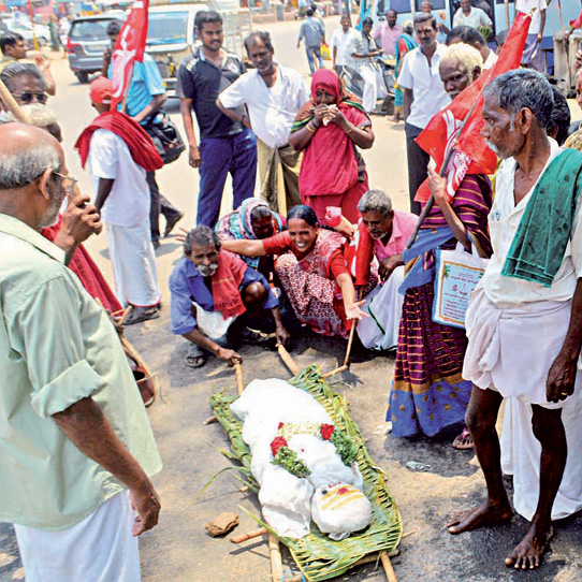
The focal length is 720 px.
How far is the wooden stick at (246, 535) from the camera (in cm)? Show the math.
Edge pixels: (230, 542), (267, 530)
Real span ~ 17.9 cm
Span in the image = sqrt((267 - 230)**2 + (542 - 530)**2) = 39 px
Depth = focal length * real span / span in the image = 720 * 17.9 / 39 = 330.5 cm
